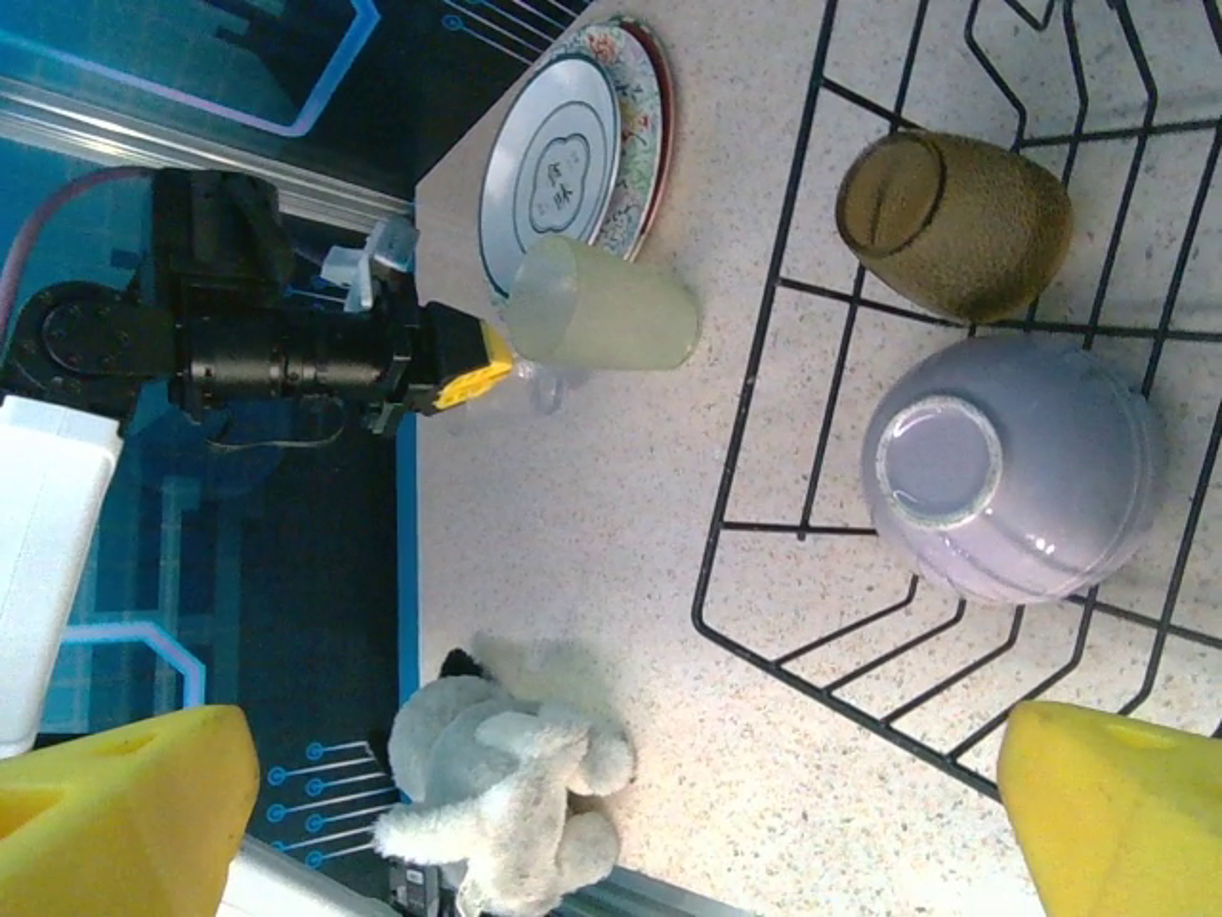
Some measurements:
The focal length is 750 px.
**Measuring how far the brown cup at 957,220 is from the white plush toy, with the tape's end hooked on the brown cup at 957,220, which way does the tape run across the photo: right or left?**
Left.

**Assuming they are the same real size, which would fill less of this camera's frame, the brown cup at 957,220 or the white plush toy?**
The white plush toy.

**If this photo were mirrored horizontally, which would appear on the right, the brown cup at 957,220 or the pale frosted translucent cup at 587,310?**
The pale frosted translucent cup.

